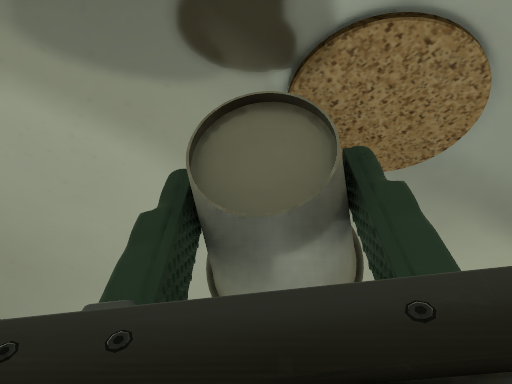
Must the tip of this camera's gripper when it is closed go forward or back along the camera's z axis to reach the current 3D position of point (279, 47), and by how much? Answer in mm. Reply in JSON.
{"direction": "forward", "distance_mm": 34}

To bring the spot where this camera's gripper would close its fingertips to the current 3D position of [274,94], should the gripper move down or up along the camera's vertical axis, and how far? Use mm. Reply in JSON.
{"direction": "up", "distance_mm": 27}

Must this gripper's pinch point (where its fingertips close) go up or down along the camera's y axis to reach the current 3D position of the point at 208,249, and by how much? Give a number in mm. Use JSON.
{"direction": "down", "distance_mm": 25}

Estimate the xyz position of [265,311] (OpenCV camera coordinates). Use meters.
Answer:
(0.002, 0.021, 0.073)

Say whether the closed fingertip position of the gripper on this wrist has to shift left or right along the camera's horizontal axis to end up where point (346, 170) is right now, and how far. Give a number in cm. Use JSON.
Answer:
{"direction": "right", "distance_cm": 2.7}

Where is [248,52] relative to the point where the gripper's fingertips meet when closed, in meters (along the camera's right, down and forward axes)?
(-0.009, -0.062, 0.037)

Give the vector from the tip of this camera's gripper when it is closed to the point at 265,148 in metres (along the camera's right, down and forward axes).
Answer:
(-0.003, -0.009, -0.034)

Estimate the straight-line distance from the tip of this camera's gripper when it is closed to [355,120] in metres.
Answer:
0.083

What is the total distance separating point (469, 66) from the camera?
0.194 metres

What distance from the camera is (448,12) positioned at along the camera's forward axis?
7.12 inches

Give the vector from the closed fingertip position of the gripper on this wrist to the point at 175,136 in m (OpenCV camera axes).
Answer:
(-0.053, -0.028, 0.083)

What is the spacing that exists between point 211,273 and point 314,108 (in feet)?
0.291

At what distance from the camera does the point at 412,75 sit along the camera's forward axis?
20.0 cm

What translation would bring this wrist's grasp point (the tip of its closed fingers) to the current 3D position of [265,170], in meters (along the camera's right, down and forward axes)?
(-0.003, -0.002, -0.039)

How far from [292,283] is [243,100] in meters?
0.062

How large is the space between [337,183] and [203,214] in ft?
0.132

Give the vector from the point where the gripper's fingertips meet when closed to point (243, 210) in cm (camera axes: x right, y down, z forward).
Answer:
(-0.9, 1.0, -4.6)

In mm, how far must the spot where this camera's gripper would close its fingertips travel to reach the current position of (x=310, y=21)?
77

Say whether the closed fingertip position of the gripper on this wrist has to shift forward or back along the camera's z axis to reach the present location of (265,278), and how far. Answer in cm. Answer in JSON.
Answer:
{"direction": "back", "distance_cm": 3.0}

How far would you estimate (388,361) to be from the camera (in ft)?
0.201
